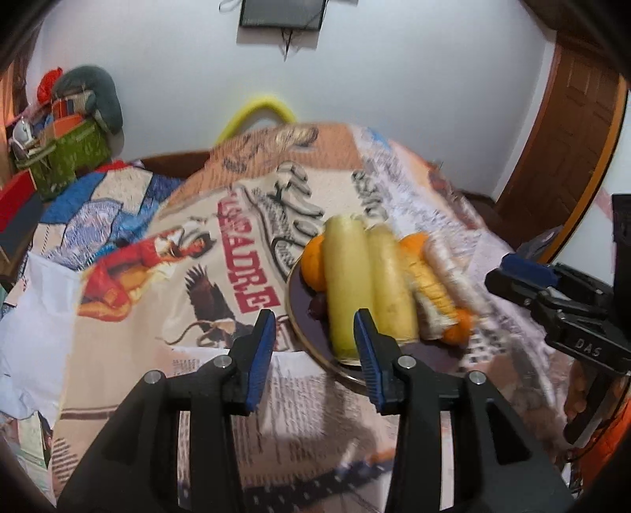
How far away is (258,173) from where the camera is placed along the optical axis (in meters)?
0.434

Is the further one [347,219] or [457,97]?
[457,97]

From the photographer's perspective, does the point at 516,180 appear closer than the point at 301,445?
No

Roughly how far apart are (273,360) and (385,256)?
0.402 feet

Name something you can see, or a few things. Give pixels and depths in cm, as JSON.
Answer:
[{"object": "small dark fruit", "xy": [318, 302], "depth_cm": 20.8}, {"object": "dark plate", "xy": [294, 300], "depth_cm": 20.9}, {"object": "corn cob", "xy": [428, 286], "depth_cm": 19.0}, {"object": "peeled pomelo wedge", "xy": [450, 264], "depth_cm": 19.2}, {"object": "table", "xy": [166, 316], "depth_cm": 17.5}, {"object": "orange", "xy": [314, 263], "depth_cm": 21.2}]

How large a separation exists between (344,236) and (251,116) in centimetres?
126.4

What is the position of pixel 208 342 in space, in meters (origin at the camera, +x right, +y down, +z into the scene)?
(-0.084, 0.069, 0.167)

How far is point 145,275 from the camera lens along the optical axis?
0.683ft

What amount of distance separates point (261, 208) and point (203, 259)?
0.366 feet

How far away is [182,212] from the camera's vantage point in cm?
36.5

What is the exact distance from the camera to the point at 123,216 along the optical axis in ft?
1.722

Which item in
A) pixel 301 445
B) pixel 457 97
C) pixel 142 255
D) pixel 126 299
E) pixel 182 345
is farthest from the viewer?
pixel 457 97

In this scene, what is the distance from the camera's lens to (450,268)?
190 millimetres

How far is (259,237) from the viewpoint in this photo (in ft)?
0.889

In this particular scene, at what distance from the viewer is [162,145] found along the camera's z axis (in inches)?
44.25

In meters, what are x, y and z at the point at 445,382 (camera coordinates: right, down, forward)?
(0.045, 0.044, 0.067)

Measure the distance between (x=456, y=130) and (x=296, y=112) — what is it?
1.153 meters

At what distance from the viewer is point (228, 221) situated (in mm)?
304
